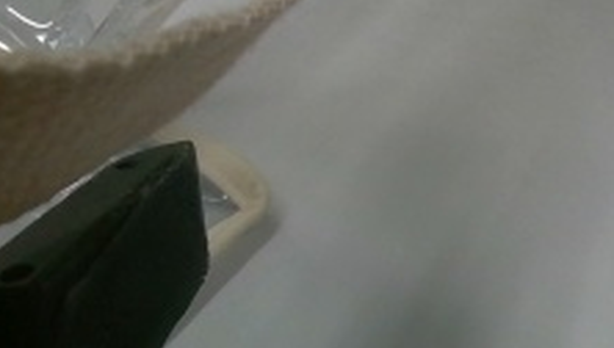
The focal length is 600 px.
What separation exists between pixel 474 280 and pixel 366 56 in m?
0.107

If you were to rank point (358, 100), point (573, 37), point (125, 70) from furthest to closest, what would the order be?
point (573, 37)
point (358, 100)
point (125, 70)

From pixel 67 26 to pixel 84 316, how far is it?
207 millimetres

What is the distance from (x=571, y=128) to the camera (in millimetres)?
209

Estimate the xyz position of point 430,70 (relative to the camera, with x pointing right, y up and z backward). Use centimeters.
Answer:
(4.9, 4.1, -23.2)

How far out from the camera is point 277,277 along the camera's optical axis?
0.550 feet

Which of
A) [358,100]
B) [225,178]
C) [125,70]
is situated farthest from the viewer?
[358,100]

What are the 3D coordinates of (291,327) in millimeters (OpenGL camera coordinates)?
(-3, -38, -157)

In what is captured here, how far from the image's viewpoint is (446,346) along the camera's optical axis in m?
0.152

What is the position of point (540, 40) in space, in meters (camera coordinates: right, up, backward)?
(0.102, 0.059, -0.248)

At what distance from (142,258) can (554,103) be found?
18.5 centimetres

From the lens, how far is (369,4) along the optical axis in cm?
26.4

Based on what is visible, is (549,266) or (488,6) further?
(488,6)

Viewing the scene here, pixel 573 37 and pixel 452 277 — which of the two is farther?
pixel 573 37

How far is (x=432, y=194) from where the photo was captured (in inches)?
7.39

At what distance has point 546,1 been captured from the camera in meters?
0.271

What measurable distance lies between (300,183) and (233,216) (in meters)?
0.029

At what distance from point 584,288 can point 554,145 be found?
0.195 feet

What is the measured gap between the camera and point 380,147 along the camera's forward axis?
20.2 centimetres

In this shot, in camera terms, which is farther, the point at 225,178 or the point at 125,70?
the point at 225,178

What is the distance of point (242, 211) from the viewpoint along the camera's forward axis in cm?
17.2

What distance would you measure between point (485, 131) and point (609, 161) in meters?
0.045

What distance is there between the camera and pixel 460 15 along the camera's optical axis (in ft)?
0.853
